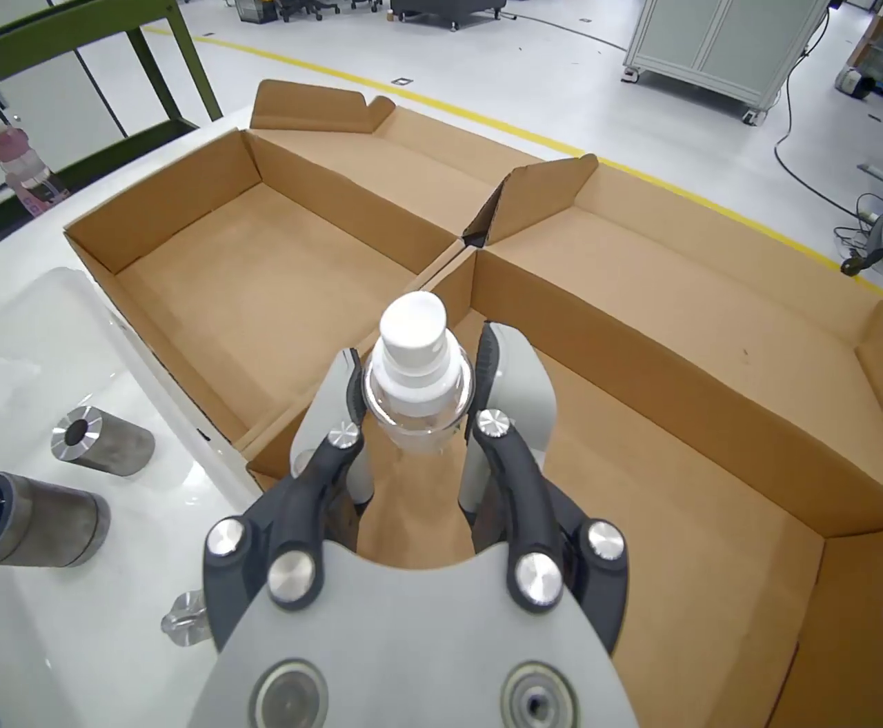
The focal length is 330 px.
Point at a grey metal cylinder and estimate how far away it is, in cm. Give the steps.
Position in the image: (93, 438)
Edges: (96, 469), (110, 414)
Span in the image = √((110 - 96)² + (469 - 414)²) = 57 px
Real span ≈ 3.8 cm
Depth = focal length · real span / span in the image = 330 · 3.8 / 57 = 22.0 cm
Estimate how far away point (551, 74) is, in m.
1.950
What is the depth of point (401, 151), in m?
0.436
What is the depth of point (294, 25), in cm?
280.7
